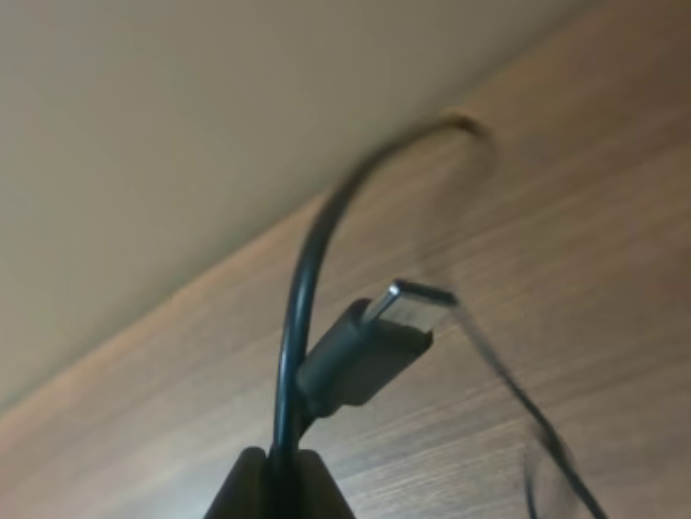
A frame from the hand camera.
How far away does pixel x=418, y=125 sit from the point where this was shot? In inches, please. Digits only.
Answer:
19
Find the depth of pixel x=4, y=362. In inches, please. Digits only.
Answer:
25
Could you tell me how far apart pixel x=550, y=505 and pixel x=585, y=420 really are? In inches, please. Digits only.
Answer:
2
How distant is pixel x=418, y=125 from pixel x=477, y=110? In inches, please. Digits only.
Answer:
2
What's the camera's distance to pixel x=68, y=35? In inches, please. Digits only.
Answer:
14
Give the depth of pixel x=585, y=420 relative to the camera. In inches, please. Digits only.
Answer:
13
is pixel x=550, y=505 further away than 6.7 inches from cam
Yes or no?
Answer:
Yes.
